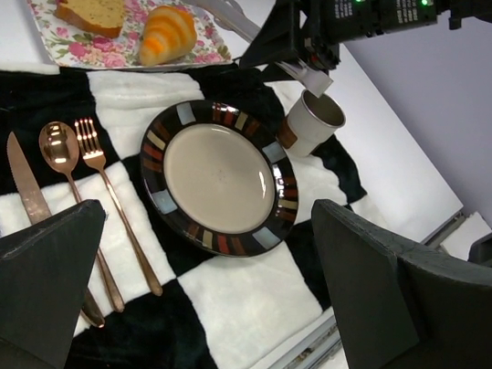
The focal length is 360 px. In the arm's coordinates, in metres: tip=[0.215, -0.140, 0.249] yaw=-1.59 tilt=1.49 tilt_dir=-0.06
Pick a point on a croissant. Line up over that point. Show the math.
Croissant: pixel (167, 33)
Where the gripper would land: (103, 315)
Gap right in the image ≈ 0.019 m
Gap up in the image ≈ 0.373 m
Image right, in the arm's axes = (cos(yaw), sin(yaw)) = (cos(-1.59), sin(-1.59)) = (-0.019, -1.000)
Image up, in the arm's axes = (-sin(yaw), cos(yaw)) = (1.000, -0.019)
Move = gap right × image right + gap up × image up = 0.019 × (-0.019, -1.000) + 0.373 × (1.000, -0.019) = (0.373, -0.026) m
New position = tip + move = (0.215, -0.140) + (0.373, -0.026) = (0.588, -0.166) m
Length of the move = √(0.373² + (-0.026)²) = 0.374 m
Lined up before moving (within 0.02 m)? 0.374 ≥ 0.02, so no
